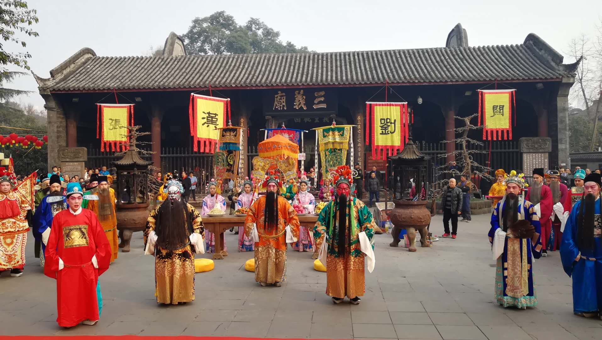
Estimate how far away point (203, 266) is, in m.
6.305
